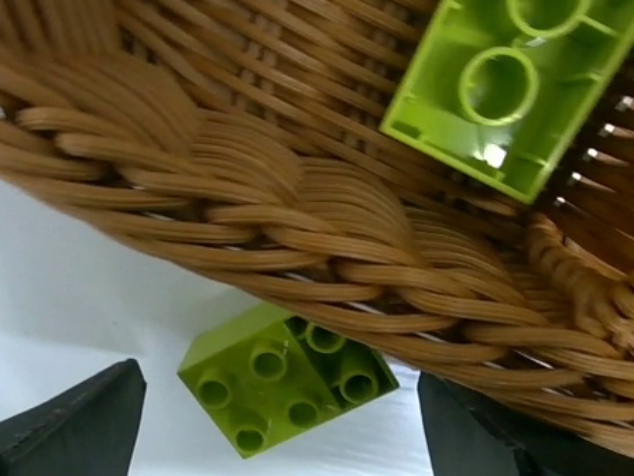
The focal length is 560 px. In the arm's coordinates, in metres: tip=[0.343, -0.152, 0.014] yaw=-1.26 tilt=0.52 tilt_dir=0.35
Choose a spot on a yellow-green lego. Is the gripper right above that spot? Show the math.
Yellow-green lego: pixel (267, 373)
Where the gripper would land: (278, 376)
Gap right in the picture ~ -0.002 m
Gap up in the picture ~ 0.006 m
Picture right, in the arm's axes = (cos(yaw), sin(yaw)) = (cos(-1.26), sin(-1.26)) = (0.306, -0.952)
Picture up, in the arm's axes = (-sin(yaw), cos(yaw)) = (0.952, 0.306)
Move = gap right * picture right + gap up * picture up = -0.002 * (0.306, -0.952) + 0.006 * (0.952, 0.306) = (0.005, 0.004) m
Goal = tip + move = (0.343, -0.152) + (0.005, 0.004) = (0.348, -0.148) m
Distance to move = sqrt(0.005**2 + 0.004**2) = 0.006 m
Lined up (within 0.02 m)? 0.006 < 0.02, so yes
